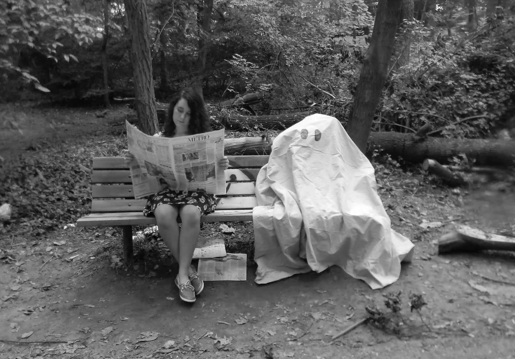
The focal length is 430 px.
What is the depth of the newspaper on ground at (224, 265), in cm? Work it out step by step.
Edge pixels: (197, 267), (246, 267)
Actual size ≈ 39.9 cm
Size in the image = 246 - 197 = 49 px
Distance from the camera = focal length × actual size / size in the image = 430 × 39.9 / 49 = 350.1 cm
